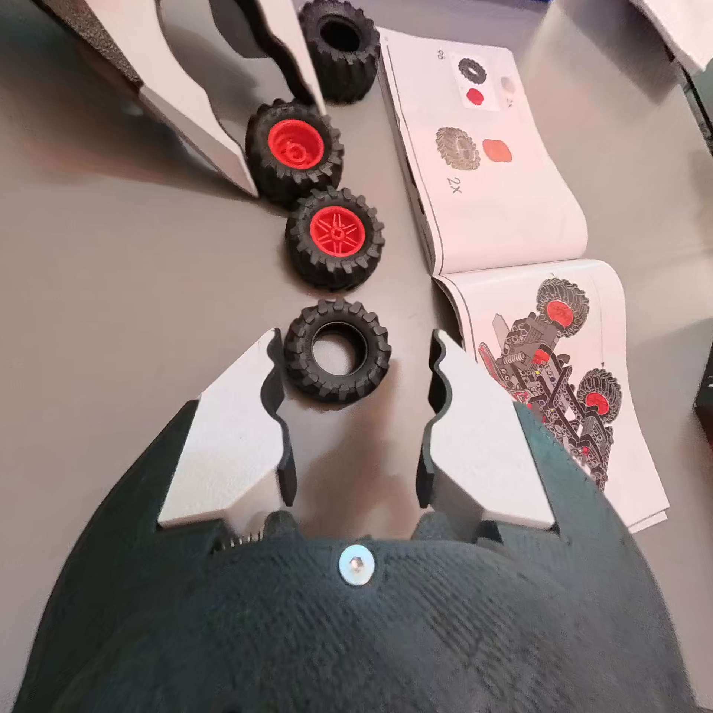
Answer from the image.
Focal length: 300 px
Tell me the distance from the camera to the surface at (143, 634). 4.2 centimeters
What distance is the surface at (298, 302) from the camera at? 17.7 centimeters
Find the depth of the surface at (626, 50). 29.8 centimeters
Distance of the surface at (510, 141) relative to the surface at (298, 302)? 21.5 centimeters
